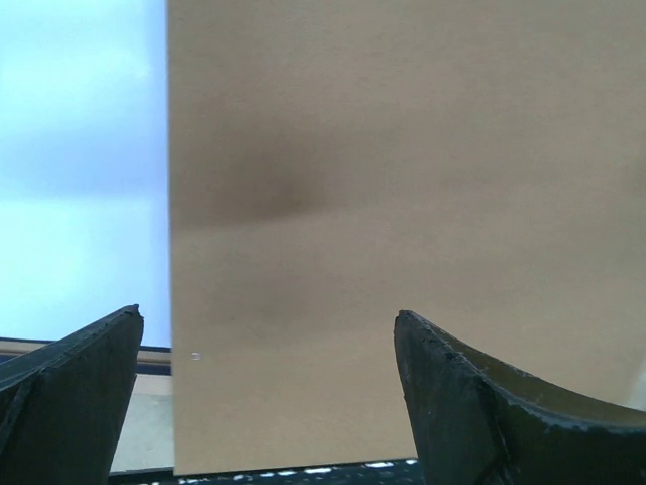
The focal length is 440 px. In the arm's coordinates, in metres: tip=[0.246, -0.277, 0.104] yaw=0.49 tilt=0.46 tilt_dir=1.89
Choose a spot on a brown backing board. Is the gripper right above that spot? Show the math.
Brown backing board: at (441, 159)
Spot straight below the gripper: (261, 230)
Offset right in the picture ~ 0.091 m
Offset up in the picture ~ 0.037 m
Picture right, in the arm's axes = (cos(yaw), sin(yaw)) = (cos(0.49), sin(0.49)) = (0.882, 0.471)
Picture up, in the arm's axes = (-sin(yaw), cos(yaw)) = (-0.471, 0.882)
Move = offset right * picture right + offset up * picture up = 0.091 * (0.882, 0.471) + 0.037 * (-0.471, 0.882) = (0.063, 0.075) m
New position = tip + move = (0.246, -0.277) + (0.063, 0.075) = (0.309, -0.202) m
Distance to move = sqrt(0.063**2 + 0.075**2) = 0.098 m
Lined up (within 0.02 m)? 0.098 >= 0.02, so no
